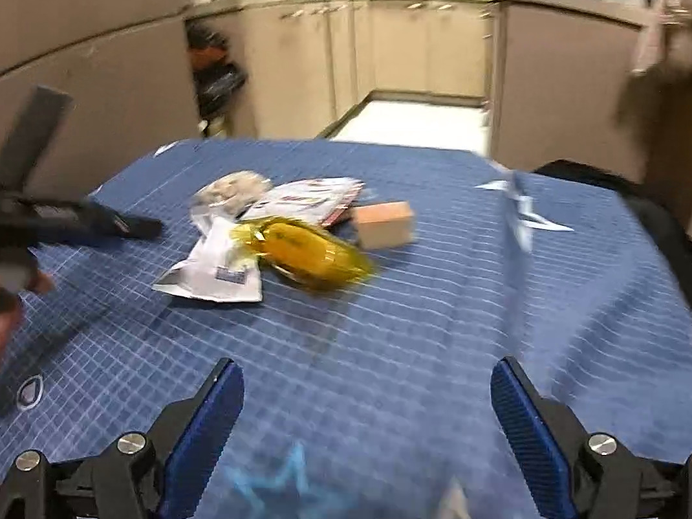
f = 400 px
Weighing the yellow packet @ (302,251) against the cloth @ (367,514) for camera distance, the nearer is the cloth.
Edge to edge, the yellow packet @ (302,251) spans 4.6 cm.
